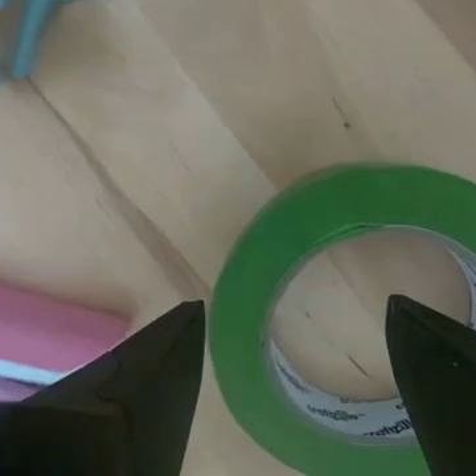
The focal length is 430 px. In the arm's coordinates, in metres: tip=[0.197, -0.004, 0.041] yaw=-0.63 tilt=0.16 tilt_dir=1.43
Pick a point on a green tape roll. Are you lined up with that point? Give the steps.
Green tape roll: at (349, 200)
Spot straight below the gripper: (299, 275)
Gap right in the picture ≈ 0.015 m
Gap up in the picture ≈ 0.025 m
Picture right, in the arm's axes = (cos(yaw), sin(yaw)) = (cos(-0.63), sin(-0.63)) = (0.808, -0.589)
Picture up, in the arm's axes = (-sin(yaw), cos(yaw)) = (0.589, 0.808)
Move = gap right · picture right + gap up · picture up = 0.015 · (0.808, -0.589) + 0.025 · (0.589, 0.808) = (0.027, 0.011) m
New position = tip + move = (0.197, -0.004) + (0.027, 0.011) = (0.224, 0.007) m
Length of the move = √(0.027² + 0.011²) = 0.029 m
Lined up (within 0.02 m)? 0.029 ≥ 0.02, so no
